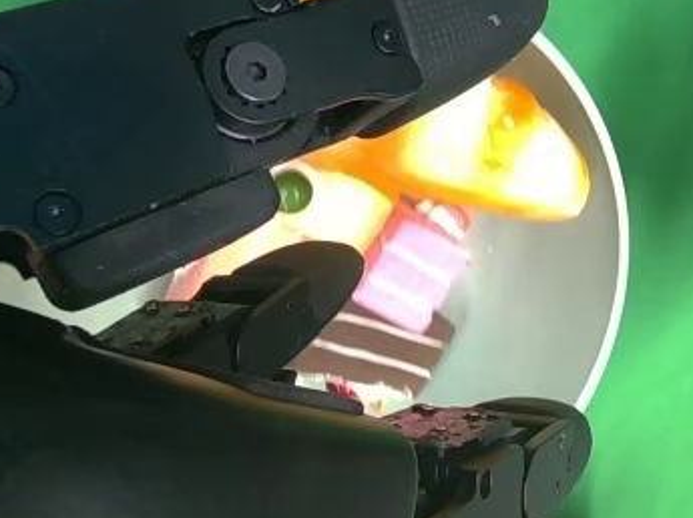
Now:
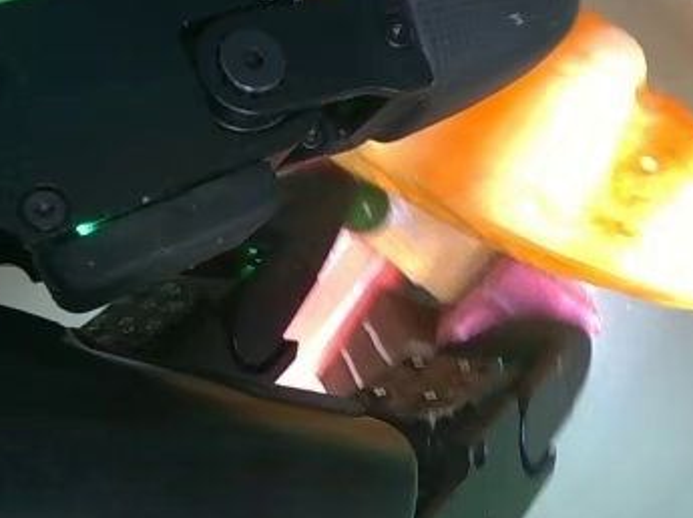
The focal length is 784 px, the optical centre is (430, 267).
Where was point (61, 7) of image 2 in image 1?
on the gripper
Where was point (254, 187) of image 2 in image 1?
on the gripper
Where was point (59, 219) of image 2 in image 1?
on the gripper
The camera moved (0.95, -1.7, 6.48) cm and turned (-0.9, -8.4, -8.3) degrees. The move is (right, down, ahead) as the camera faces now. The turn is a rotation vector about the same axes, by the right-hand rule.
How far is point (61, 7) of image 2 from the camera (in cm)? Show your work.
In image 1: it moves with the camera, so can't triangulate
Depth by eye ≈ 7.2 cm
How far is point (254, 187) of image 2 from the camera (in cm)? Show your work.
In image 1: it moves with the camera, so can't triangulate
Depth by eye ≈ 8.1 cm
